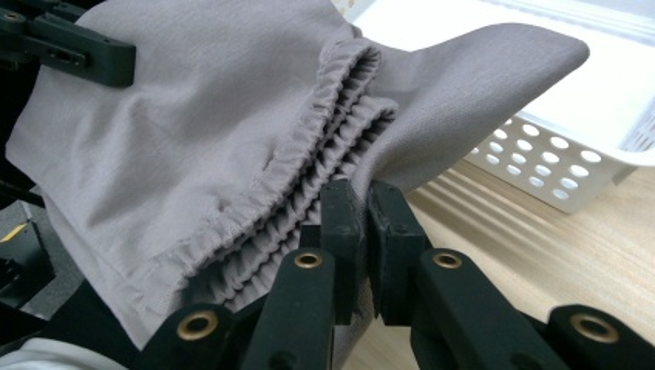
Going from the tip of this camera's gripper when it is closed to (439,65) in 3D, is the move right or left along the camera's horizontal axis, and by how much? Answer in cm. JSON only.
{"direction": "right", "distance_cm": 3.2}

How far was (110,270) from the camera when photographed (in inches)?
6.38

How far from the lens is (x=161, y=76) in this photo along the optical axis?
0.18 metres

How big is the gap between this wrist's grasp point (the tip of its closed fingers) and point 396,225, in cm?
3.3

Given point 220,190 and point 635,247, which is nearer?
point 220,190

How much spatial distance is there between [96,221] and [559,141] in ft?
0.79

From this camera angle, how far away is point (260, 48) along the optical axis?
0.18 metres

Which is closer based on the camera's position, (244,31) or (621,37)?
(244,31)

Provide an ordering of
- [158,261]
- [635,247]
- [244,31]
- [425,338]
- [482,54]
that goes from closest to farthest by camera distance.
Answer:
[425,338]
[482,54]
[158,261]
[244,31]
[635,247]

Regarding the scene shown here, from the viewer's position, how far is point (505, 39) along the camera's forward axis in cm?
10.8

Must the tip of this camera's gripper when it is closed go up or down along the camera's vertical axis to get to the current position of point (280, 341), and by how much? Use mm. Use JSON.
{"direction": "down", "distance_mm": 17}

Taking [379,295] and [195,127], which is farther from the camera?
[195,127]

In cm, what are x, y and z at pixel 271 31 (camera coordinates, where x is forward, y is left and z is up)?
(17.5, 2.9, 8.0)

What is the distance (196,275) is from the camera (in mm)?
132

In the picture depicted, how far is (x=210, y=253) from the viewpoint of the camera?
0.415 ft

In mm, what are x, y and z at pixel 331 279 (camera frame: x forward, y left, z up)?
(64, -1, -18)

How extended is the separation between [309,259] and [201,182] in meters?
0.12

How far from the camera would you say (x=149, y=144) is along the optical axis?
6.98 inches

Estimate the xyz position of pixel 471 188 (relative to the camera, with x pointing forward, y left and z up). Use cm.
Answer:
(24.4, -10.6, -0.3)

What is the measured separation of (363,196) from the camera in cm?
10.5

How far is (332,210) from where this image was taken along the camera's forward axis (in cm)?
8.9

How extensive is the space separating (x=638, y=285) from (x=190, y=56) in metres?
0.28

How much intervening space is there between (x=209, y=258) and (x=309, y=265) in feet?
0.24

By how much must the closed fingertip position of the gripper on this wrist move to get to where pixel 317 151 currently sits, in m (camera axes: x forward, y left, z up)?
(0.027, 0.013, 0.020)

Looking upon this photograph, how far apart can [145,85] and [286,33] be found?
8.1cm

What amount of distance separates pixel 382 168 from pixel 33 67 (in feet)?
0.65

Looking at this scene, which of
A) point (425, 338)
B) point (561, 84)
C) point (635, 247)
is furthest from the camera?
point (561, 84)
